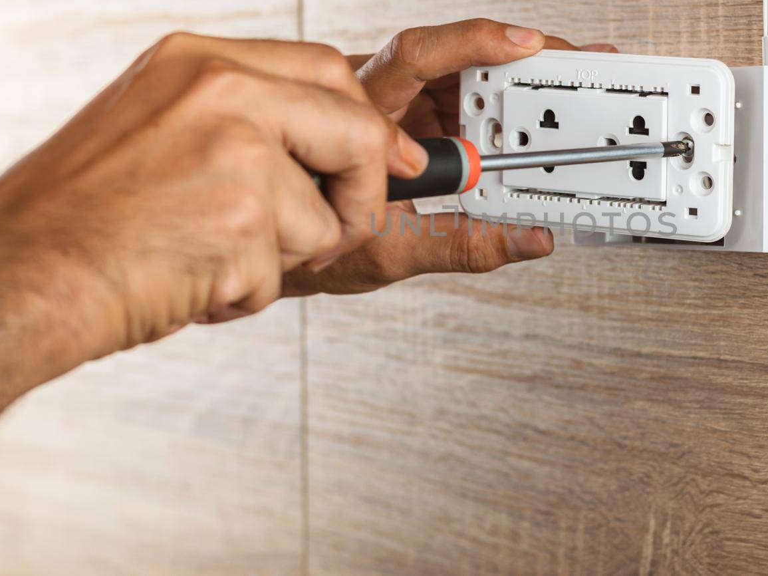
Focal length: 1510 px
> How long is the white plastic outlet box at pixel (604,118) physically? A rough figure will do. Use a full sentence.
At its longest, the white plastic outlet box at pixel (604,118) measures roughly 12 cm.
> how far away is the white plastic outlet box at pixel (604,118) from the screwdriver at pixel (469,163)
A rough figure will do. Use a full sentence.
The segment joining the screwdriver at pixel (469,163) and the white plastic outlet box at pixel (604,118) has a length of 9 cm.
